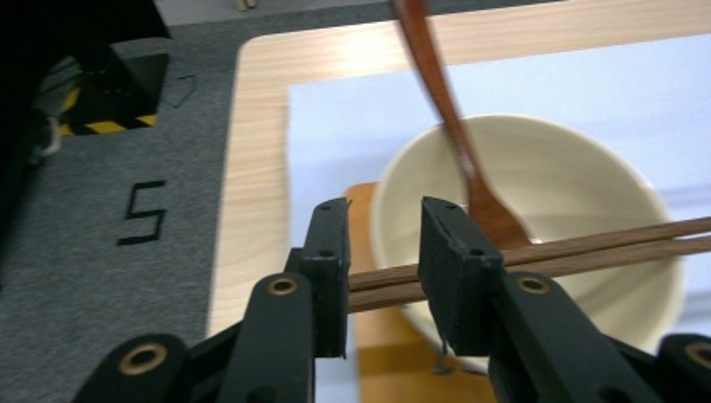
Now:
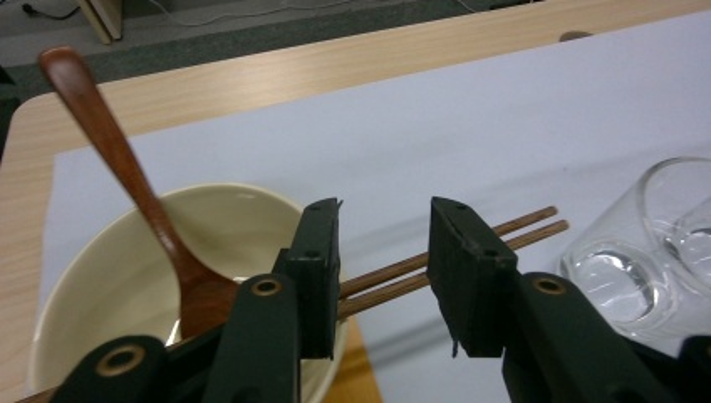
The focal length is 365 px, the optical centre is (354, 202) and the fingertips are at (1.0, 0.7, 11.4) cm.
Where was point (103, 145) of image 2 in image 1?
[422, 64]
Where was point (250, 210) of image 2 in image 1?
[533, 147]
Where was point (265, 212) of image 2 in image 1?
[549, 150]
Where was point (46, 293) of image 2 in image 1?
[298, 202]
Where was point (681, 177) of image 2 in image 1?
out of view
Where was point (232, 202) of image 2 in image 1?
[519, 135]
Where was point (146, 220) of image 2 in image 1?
[449, 139]
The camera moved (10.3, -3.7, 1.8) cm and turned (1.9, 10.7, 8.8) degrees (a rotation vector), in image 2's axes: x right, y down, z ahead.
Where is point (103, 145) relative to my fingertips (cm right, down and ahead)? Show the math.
In image 1: (422, 64)
Lens distortion: small
With the camera's turn undone = (422, 64) rotated by (-1.9, -10.7, -8.8) degrees = (333, 76)
Shift in x = 333 − 103 = 230 px
Pixels from centre = 333 − 354 = -21 px
Depth = (focal length × move right − pixels from centre × move ahead) / shift = (365 × 10.3 − (-21) × 1.8) / 230 = (3759.5 − (-37.8)) / 230 = 3797.3 / 230 = 16.5 cm
Right of the camera ≈ -11.5 cm
Down from the camera ≈ -2.6 cm
From the fingertips = (right, down, depth) − fingertips = (-11.5, -2.6, 16.5) − (1.0, 0.7, 11.4) = (-12.5, -3.3, 5.1) cm
Between the fingers? no
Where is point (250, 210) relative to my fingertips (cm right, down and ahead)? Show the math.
In image 1: (533, 147)
Lens distortion: small
With the camera's turn undone = (533, 147) rotated by (-1.9, -10.7, -8.8) degrees = (446, 143)
Shift in x = 446 − 250 = 196 px
Pixels from centre = 446 − 354 = 92 px
Depth = (focal length × move right − pixels from centre × move ahead) / shift = (365 × 10.3 − 92 × 1.8) / 196 = (3759.5 − 165.6) / 196 = 3593.9 / 196 = 18.3 cm
Right of the camera = (x − centre x) × depth / focal length = (250 − 354) × 18.3 / 365 = -5.2 cm
Down from the camera = (y − centre y) × depth / focal length = (210 − 202) × 18.3 / 365 = 0.4 cm
From the fingertips = (right, down, depth) − fingertips = (-5.2, 0.4, 18.3) − (1.0, 0.7, 11.4) = (-6.2, -0.3, 6.9) cm
Between the fingers? no
